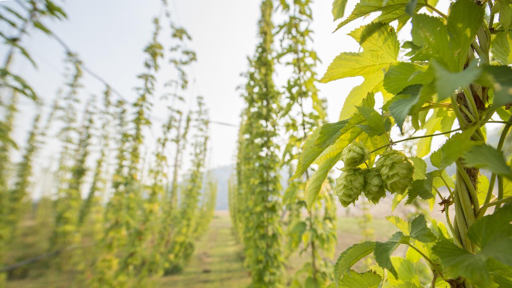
the green stem at <417, 137> overall length: 9.0 centimetres
width of the green hop cone at <395, 171>: 3.3 centimetres
width of the green stem at <417, 137> in scene: 0.2 centimetres
